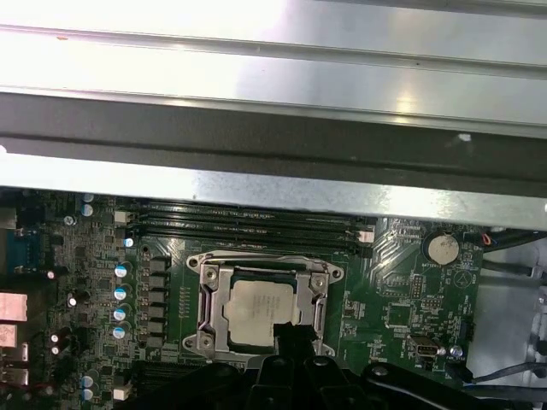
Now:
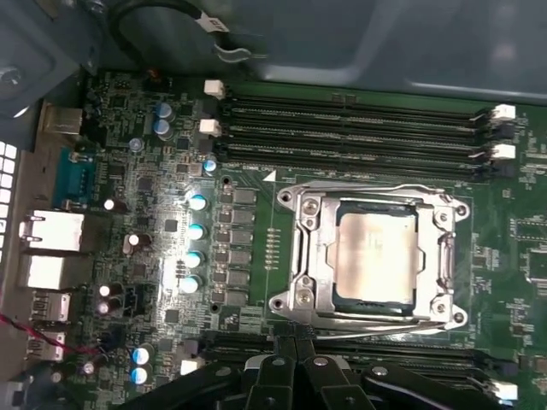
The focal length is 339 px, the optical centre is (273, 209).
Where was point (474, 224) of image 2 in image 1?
[347, 283]
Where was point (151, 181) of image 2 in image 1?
[85, 249]
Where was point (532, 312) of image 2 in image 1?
[387, 349]
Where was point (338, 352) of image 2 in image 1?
hidden
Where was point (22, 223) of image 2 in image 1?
out of view
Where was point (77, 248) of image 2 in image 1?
[25, 319]
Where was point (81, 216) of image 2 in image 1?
[26, 296]
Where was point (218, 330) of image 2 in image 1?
[145, 360]
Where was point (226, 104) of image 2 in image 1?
hidden
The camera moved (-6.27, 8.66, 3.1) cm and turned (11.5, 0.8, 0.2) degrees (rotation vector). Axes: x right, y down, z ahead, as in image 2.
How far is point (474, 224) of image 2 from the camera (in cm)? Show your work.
In image 1: (347, 283)
Lens distortion: small
With the camera's turn undone = (347, 283) rotated by (-11.5, -0.8, -0.2) degrees = (347, 358)
Shift in y = 358 - 224 = 134 px
Pixels from centre = 358 - 209 = 149 px
Depth = (focal length * move down - pixels from centre * move ahead) / shift = (339 * 8.66 - 149 * 3.1) / 134 = (2935.74 - 461.9) / 134 = 2473.84 / 134 = 18.5 cm
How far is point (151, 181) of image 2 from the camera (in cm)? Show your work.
In image 1: (85, 249)
Lens distortion: small
With the camera's turn undone = (85, 249) rotated by (-11.5, -0.8, -0.2) degrees = (70, 322)
Shift in y = 322 - 181 = 141 px
Pixels from centre = 322 - 209 = 113 px
Depth = (focal length * move down - pixels from centre * move ahead) / shift = (339 * 8.66 - 113 * 3.1) / 141 = (2935.74 - 350.3) / 141 = 2585.44 / 141 = 18.3 cm
